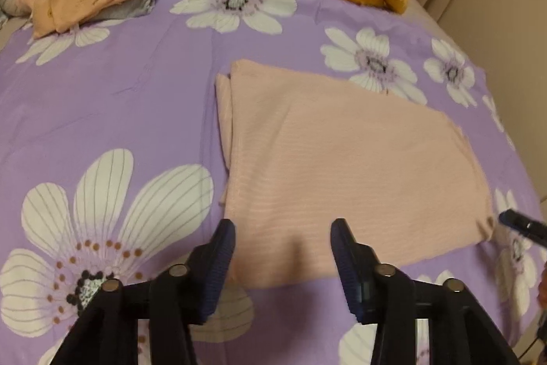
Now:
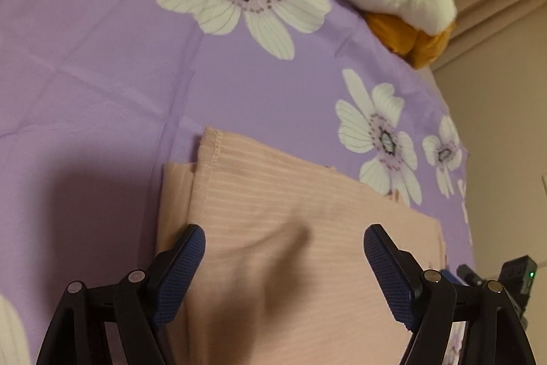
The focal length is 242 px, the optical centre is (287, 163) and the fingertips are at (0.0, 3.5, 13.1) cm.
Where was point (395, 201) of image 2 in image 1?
[386, 95]
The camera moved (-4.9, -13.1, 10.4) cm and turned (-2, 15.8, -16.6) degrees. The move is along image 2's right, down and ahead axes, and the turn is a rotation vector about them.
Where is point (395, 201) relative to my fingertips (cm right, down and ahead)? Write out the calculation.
Match in image 1: (386, 95)
Lens distortion: too large to triangulate
Depth ~ 27.0 cm
Right of the camera ~ 13.1 cm
Down from the camera ~ 4.6 cm
From the fingertips = (right, down, depth) - fingertips = (13.1, 4.6, 27.0) - (0.0, 3.5, 13.1) = (13.1, 1.1, 13.9) cm
Would closing now pinch that exact spot? no
